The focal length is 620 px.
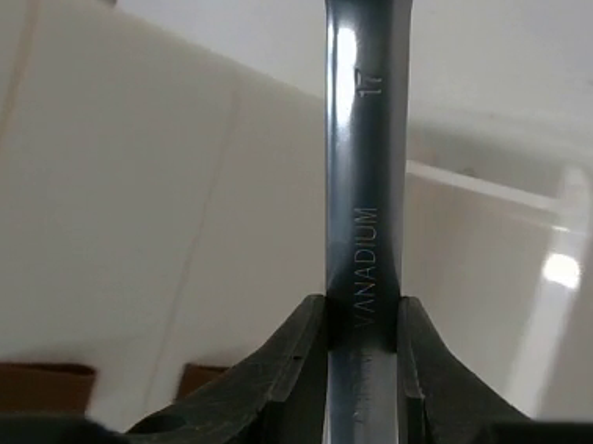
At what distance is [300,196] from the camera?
283 millimetres

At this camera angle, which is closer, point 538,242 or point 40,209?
point 40,209

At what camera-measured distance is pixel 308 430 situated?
0.09 metres

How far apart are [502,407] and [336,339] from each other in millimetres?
61

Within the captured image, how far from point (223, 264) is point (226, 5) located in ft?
1.21

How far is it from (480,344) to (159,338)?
0.536 ft

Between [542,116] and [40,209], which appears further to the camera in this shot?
[542,116]

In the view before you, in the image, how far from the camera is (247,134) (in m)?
0.26

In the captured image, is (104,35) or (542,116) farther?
(542,116)

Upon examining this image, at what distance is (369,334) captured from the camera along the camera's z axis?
0.446 feet

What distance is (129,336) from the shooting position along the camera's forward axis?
248 millimetres

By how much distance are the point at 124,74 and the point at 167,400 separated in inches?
5.25

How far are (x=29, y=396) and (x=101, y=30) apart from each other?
0.13 m

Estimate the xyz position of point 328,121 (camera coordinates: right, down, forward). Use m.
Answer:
(0.007, -0.021, 0.131)

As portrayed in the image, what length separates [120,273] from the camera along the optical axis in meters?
0.24

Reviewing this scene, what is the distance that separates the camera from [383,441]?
0.14m

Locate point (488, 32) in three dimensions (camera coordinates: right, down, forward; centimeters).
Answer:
(11.1, -11.0, 34.6)

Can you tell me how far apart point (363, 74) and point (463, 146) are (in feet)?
0.78

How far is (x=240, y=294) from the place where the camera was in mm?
275

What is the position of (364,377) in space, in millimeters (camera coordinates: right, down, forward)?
(15, 35, 137)

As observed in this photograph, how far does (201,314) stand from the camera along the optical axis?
0.27 metres

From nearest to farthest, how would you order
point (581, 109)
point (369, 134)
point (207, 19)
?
1. point (369, 134)
2. point (581, 109)
3. point (207, 19)

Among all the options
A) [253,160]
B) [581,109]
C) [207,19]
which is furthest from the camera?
[207,19]
